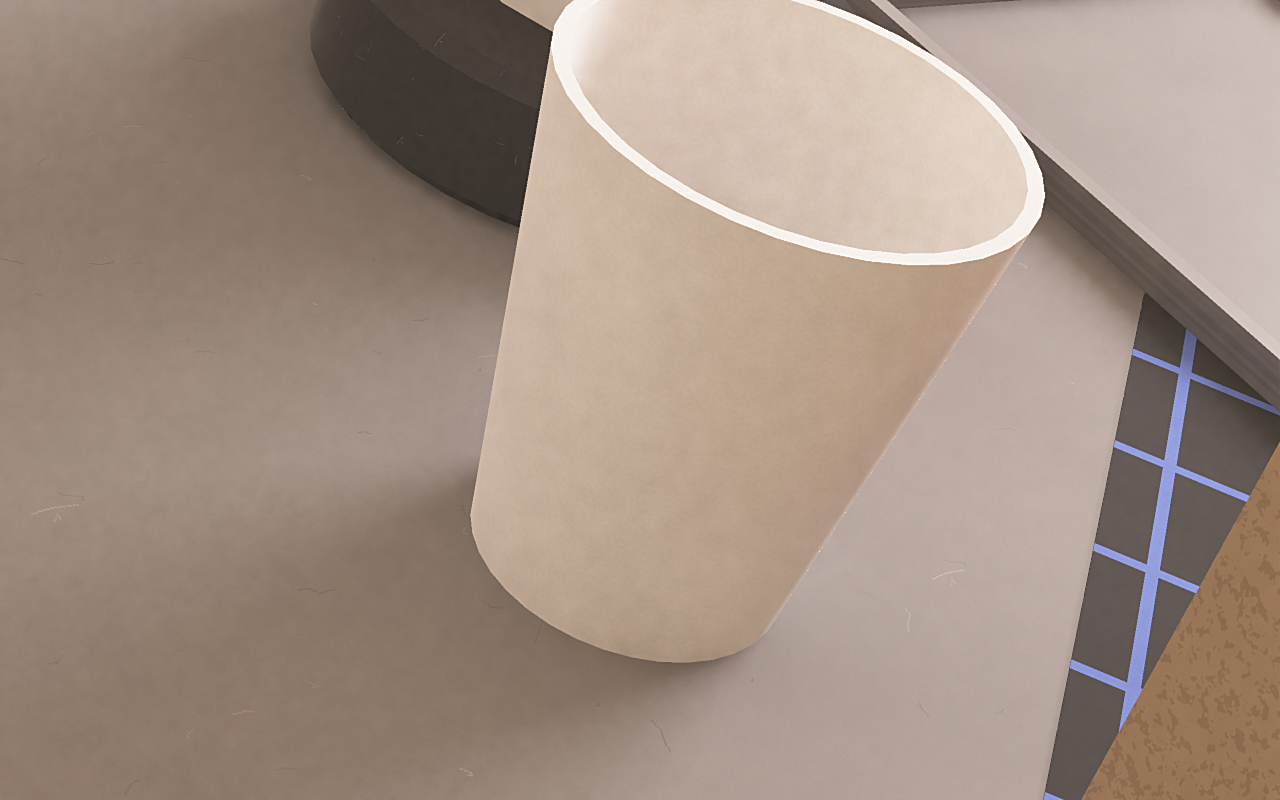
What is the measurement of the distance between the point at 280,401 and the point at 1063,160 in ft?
0.789

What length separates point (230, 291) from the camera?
0.539 meters

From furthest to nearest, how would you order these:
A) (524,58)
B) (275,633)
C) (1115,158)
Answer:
1. (1115,158)
2. (524,58)
3. (275,633)

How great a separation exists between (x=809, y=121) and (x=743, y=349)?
0.255 feet

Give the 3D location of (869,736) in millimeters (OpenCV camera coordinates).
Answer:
(41, 60, 490)

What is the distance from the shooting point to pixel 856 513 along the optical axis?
544 mm

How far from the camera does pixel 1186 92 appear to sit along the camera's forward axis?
74.6 centimetres

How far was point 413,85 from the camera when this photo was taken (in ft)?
1.910

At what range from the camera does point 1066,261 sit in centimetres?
65.5

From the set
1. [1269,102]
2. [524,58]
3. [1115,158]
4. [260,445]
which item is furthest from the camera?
[1269,102]

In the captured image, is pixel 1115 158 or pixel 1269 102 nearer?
pixel 1115 158

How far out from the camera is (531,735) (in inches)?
18.22

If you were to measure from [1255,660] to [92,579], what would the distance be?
0.228m

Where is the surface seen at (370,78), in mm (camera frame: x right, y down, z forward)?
(-58, -70, 591)

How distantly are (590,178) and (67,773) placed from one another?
124 millimetres

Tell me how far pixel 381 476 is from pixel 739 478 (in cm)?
8.2

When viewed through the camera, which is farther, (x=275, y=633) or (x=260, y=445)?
(x=260, y=445)

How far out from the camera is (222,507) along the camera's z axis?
48.6cm

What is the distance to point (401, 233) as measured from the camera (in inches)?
22.65

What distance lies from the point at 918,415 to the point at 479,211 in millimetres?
104

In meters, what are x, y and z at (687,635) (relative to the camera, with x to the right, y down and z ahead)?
(0.008, 0.042, 0.485)

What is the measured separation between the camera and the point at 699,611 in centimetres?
48.0
